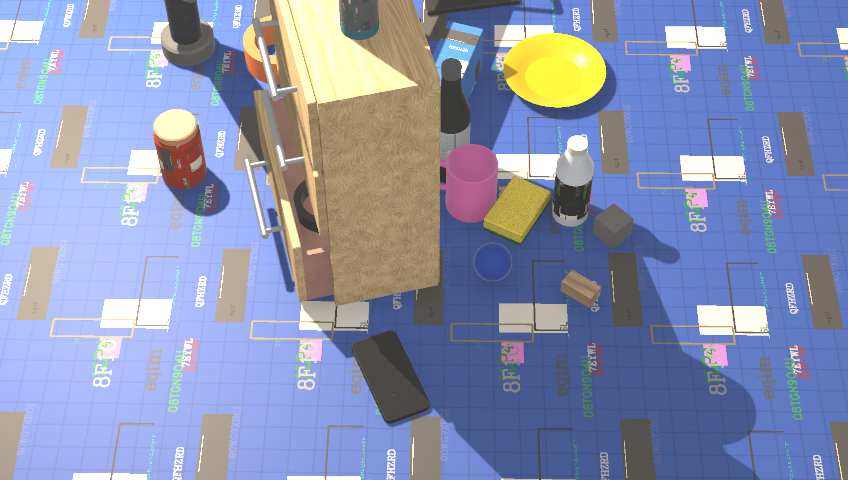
Q: Quick one: depth of the phone seen at (390, 376) (cm)? Roughly is fine. Say it as you would aloud.
A: Two hundred fourteen centimetres.
Q: Which one is deeper in the image, the ball seen at (492, 262) or pixel (715, 50)?
A: Pixel (715, 50).
Q: What is the distance between the camera and pixel (267, 34) (cm)? Roughly is fine. Say it as you would aloud.
A: Two hundred fifty-three centimetres.
Q: depth of pixel (525, 207)
I need it in cm. Roughly is fine. Say it as you would aloud.
A: Two hundred thirty centimetres.
Q: camera to the mug seen at (476, 171) distance pls
I need it in cm. Roughly is fine. Say it as you would aloud.
A: Two hundred thirty-four centimetres.
Q: Please report the distance between the lens and the bottle seen at (573, 183). I need it in cm. Roughly is fine. Say it as you would aloud.
A: Two hundred twenty-three centimetres.
Q: Estimate how far pixel (358, 341) lies from the ball seen at (492, 262) in the physical scene. I need it in cm. Roughly is fine. Say it as you would aloud.
A: Twenty-three centimetres.
